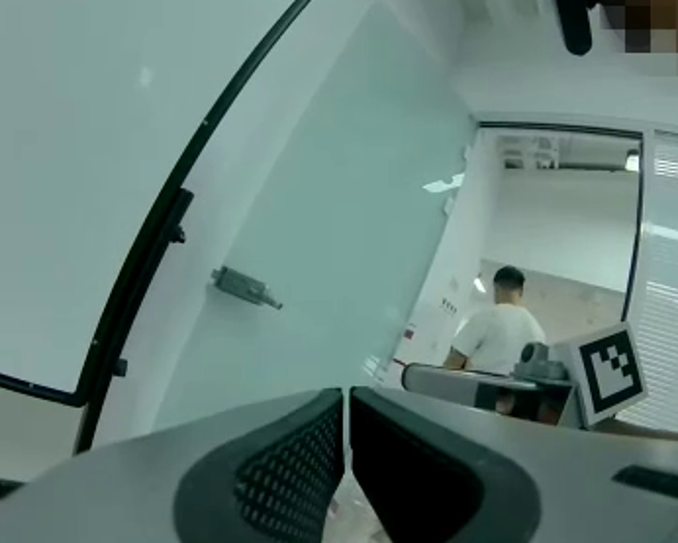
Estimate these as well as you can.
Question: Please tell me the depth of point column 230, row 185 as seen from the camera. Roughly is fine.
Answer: 37 in

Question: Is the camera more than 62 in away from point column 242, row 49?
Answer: nope

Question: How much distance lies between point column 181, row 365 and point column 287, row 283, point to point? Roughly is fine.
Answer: 20 in

